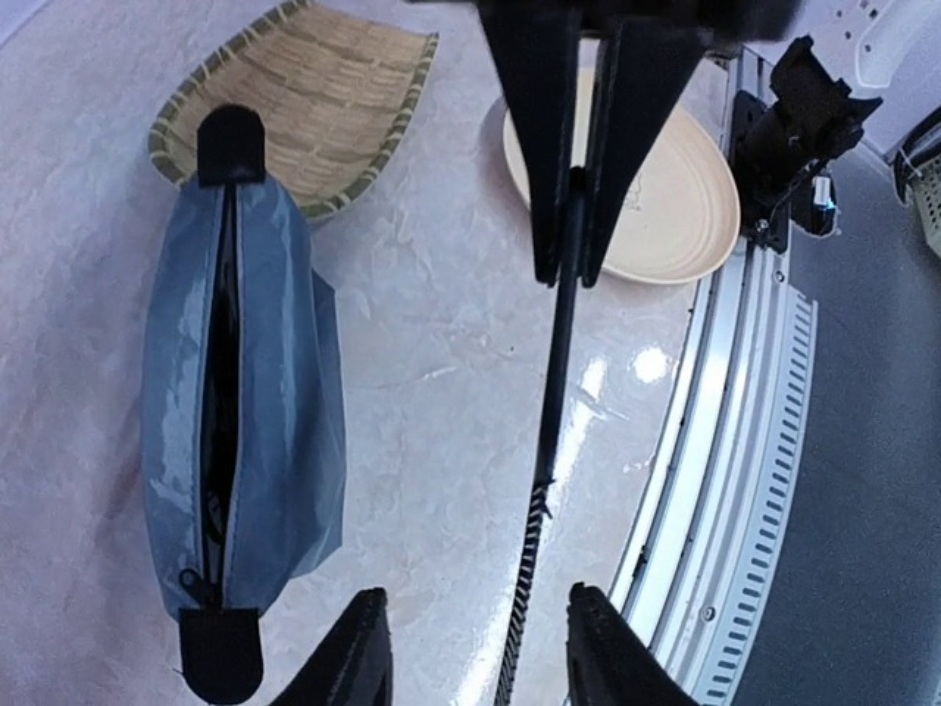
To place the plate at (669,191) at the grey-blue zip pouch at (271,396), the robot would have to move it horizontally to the left in the image.
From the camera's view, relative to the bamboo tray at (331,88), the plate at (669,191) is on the right.
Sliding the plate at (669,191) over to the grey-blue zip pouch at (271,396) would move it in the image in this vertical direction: down.
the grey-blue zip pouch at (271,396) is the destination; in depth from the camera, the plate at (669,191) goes closer
